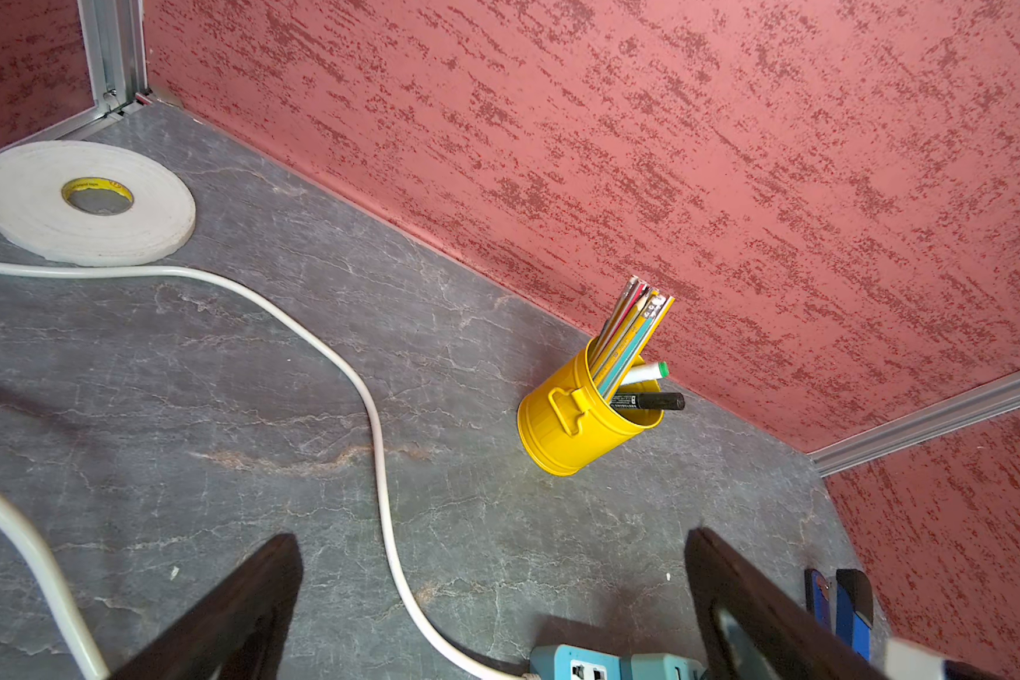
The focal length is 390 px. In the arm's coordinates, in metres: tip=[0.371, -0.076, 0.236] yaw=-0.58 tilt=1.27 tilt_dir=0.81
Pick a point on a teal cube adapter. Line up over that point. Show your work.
Teal cube adapter: pixel (556, 659)
Spot straight below the gripper: (304, 648)
Offset right in the picture ≈ 0.166 m
Offset up in the picture ≈ 0.000 m
Picture right, in the arm's axes = (cos(yaw), sin(yaw)) = (cos(-0.58), sin(-0.58)) = (0.836, -0.548)
Picture up, in the arm's axes = (-sin(yaw), cos(yaw)) = (0.548, 0.836)
Move = offset right × picture right + offset up × picture up = 0.166 × (0.836, -0.548) + 0.000 × (0.548, 0.836) = (0.139, -0.091) m
New position = tip + move = (0.371, -0.076) + (0.139, -0.091) = (0.510, -0.167) m
Distance to move = √(0.139² + (-0.091)²) = 0.166 m
Lined up before the move (within 0.02 m)? 0.166 ≥ 0.02, so no
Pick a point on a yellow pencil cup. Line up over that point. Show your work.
Yellow pencil cup: pixel (572, 428)
Spot straight below the gripper: (304, 648)
Offset right in the picture ≈ 0.173 m
Offset up in the picture ≈ 0.153 m
Picture right, in the arm's axes = (cos(yaw), sin(yaw)) = (cos(-0.58), sin(-0.58)) = (0.836, -0.548)
Picture up, in the arm's axes = (-sin(yaw), cos(yaw)) = (0.548, 0.836)
Move = offset right × picture right + offset up × picture up = 0.173 × (0.836, -0.548) + 0.153 × (0.548, 0.836) = (0.228, 0.033) m
New position = tip + move = (0.371, -0.076) + (0.228, 0.033) = (0.599, -0.043) m
Distance to move = √(0.228² + 0.033²) = 0.230 m
Lined up before the move (within 0.02 m)? 0.230 ≥ 0.02, so no
